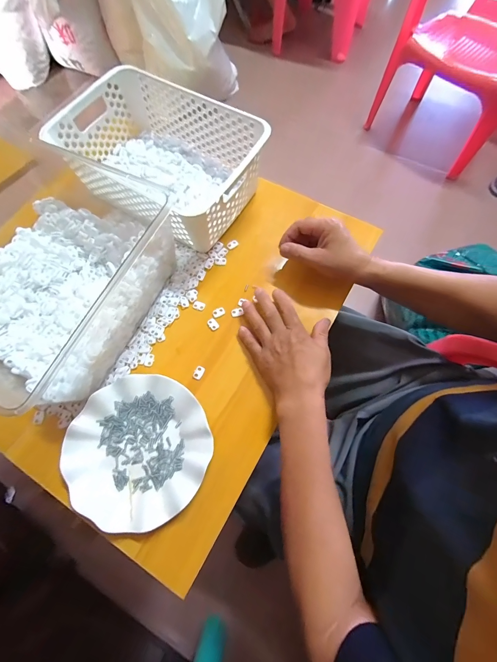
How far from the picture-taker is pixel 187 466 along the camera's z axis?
371 mm

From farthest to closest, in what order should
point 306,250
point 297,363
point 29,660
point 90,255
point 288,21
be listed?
point 288,21 → point 29,660 → point 90,255 → point 306,250 → point 297,363

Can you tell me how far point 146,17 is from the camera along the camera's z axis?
106.7cm

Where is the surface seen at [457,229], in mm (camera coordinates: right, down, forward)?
(936, -456, 1297)

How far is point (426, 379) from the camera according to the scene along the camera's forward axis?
0.457 metres

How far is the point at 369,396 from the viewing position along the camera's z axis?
0.498 m

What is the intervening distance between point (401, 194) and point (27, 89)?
1.843m

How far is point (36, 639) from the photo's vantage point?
1.856 ft

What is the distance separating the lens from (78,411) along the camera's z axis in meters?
0.405

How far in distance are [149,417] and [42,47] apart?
6.264ft

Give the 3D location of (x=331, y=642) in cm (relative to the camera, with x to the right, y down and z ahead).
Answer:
(7.0, 26.5, 24.7)

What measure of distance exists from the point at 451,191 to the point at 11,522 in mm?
1839

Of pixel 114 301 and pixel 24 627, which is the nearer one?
pixel 114 301

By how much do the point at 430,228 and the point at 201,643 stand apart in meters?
1.644

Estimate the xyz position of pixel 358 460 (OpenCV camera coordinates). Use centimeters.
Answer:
(16.6, 19.6, 43.8)

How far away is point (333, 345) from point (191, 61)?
1308 mm

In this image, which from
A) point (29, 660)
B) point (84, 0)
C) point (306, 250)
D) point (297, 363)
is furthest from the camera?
point (84, 0)

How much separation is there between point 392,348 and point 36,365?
53.9 cm

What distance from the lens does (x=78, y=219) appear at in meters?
0.467

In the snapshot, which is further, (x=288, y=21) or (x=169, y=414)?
(x=288, y=21)

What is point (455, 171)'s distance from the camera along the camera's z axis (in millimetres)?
1137

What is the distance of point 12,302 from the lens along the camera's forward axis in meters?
0.433

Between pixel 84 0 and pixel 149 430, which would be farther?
pixel 84 0
